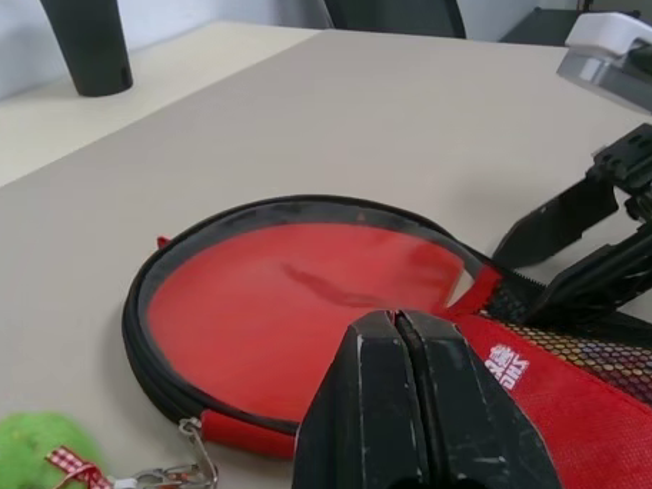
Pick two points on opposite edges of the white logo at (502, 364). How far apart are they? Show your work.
Physical size ≈ 1.4 cm
Edges: (489, 355), (519, 376)
Size in pixels = √((519 - 489)² + (376 - 355)²) = 37 px
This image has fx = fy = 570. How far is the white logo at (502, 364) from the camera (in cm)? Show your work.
Distance = focal length · physical size / size in pixels = 570 · 1.4 / 37 = 21.6 cm
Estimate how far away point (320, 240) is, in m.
0.327
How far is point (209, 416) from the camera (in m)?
0.223
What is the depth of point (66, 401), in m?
0.253
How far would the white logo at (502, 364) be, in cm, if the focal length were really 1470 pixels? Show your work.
Distance = focal length · physical size / size in pixels = 1470 · 1.4 / 37 = 55.6 cm
